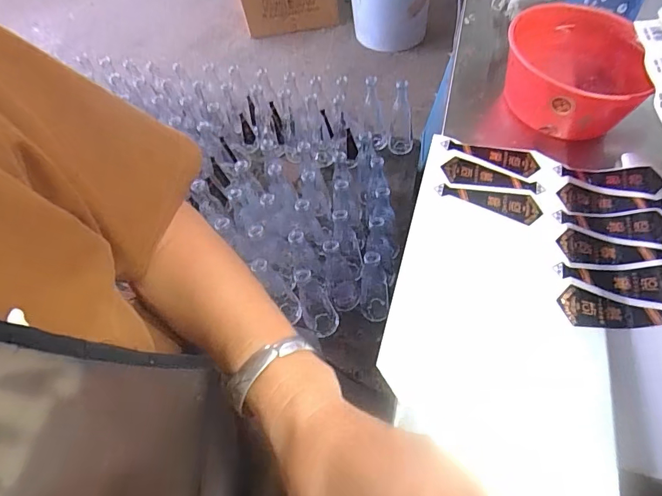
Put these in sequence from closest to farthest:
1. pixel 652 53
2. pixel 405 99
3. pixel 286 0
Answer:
1. pixel 652 53
2. pixel 405 99
3. pixel 286 0

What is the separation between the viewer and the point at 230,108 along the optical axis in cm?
116.0

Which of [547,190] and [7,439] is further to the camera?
[547,190]

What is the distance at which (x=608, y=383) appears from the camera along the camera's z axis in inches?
13.00

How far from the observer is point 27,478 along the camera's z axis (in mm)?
170

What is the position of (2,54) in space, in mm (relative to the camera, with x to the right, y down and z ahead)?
(-146, -88, 202)

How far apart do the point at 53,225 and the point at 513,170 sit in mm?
411

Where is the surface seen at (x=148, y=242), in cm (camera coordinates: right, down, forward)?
(-11.9, -0.5, 29.6)

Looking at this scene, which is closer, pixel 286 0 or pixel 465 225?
pixel 465 225

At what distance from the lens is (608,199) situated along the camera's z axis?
1.357 feet

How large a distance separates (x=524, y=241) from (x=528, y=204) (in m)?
0.048

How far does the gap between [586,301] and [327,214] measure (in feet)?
2.270

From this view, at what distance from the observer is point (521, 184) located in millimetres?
435

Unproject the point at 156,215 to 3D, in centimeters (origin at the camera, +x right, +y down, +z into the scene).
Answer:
(-11.3, -2.3, 29.3)

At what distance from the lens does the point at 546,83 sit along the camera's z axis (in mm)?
417

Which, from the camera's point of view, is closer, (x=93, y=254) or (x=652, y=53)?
(x=93, y=254)

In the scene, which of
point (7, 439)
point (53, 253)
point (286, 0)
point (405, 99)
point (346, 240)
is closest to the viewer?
point (7, 439)

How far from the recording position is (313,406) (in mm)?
241

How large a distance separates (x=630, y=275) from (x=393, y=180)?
0.760 metres

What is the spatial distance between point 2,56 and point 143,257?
0.135m

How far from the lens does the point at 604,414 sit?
320 mm

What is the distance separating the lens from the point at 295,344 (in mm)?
277

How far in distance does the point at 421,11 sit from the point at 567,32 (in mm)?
1208
